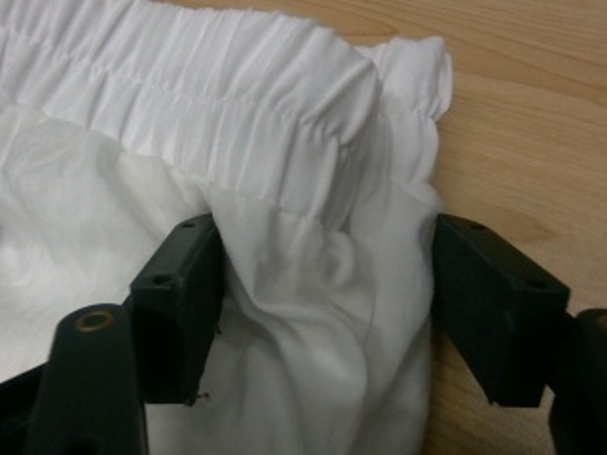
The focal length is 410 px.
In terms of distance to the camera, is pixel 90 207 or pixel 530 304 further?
pixel 90 207

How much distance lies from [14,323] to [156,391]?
0.050 metres

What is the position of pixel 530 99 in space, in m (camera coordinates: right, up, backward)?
(0.074, 0.042, -0.138)

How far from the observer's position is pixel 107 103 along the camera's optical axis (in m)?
0.111

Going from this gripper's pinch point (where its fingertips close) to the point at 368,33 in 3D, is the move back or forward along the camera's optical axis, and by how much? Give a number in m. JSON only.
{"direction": "forward", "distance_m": 0.048}

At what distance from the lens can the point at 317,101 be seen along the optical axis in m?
0.095

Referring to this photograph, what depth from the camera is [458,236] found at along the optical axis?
8.6cm

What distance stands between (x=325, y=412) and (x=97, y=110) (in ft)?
0.316

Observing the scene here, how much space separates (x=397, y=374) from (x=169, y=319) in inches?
1.87

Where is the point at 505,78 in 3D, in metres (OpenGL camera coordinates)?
(0.069, 0.051, -0.143)

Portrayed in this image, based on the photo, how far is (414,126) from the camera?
104 mm

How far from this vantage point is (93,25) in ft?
0.374

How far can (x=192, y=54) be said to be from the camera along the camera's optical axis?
0.350 feet

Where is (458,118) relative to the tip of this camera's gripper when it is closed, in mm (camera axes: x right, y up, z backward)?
(47, 44, -24)

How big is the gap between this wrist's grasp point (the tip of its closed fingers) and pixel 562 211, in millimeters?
70

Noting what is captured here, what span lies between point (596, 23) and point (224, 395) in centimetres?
17.4

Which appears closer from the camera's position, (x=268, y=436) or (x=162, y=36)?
(x=268, y=436)

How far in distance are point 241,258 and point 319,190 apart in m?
0.023

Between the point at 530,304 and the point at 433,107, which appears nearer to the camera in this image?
the point at 530,304

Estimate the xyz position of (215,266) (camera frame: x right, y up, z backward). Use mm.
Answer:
(-19, -8, -89)

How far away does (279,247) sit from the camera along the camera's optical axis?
0.091m

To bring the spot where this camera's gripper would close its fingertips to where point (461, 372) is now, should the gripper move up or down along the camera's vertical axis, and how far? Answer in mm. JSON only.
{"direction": "down", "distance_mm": 23}

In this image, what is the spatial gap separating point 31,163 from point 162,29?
0.051m

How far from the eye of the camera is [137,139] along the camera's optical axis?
0.107m

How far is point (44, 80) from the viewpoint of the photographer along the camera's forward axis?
11.2 cm
